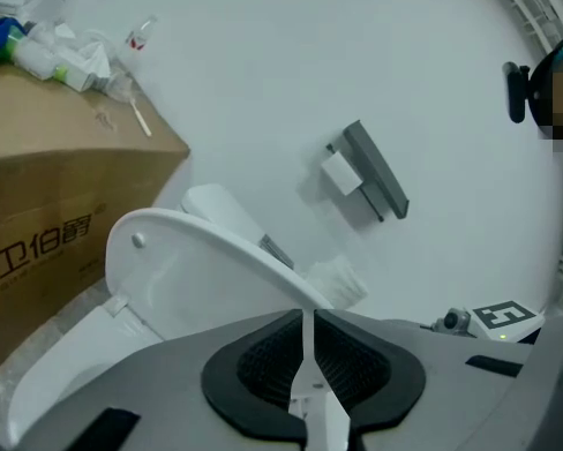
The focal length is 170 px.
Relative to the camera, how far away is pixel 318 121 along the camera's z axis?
43.9 centimetres

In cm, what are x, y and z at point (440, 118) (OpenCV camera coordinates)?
(49.1, -34.9, 36.7)

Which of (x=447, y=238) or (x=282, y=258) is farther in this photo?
(x=447, y=238)

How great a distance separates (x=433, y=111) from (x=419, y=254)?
0.500 meters

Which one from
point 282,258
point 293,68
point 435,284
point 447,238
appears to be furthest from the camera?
point 435,284

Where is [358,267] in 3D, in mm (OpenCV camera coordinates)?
(267, 148, 566)

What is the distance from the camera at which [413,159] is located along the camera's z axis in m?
0.425

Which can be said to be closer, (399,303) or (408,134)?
(408,134)

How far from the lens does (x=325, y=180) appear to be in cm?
49.1

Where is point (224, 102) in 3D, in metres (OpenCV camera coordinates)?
(-0.177, -0.362, 0.451)

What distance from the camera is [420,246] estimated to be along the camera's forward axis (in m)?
0.509

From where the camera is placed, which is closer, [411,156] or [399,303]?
[411,156]

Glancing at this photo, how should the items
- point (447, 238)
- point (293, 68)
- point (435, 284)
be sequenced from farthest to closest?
point (435, 284) → point (447, 238) → point (293, 68)

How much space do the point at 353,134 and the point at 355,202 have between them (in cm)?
20.8

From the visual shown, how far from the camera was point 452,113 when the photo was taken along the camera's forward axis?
1.153ft

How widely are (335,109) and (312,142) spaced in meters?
0.118

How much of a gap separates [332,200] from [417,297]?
57.3cm

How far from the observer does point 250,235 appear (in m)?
0.309

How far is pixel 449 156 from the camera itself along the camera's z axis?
1.301ft

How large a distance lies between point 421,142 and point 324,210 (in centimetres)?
37.8

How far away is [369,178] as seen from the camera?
41.7 cm

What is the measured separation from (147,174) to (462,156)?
97.7 centimetres

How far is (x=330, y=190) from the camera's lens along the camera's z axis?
1.635 feet
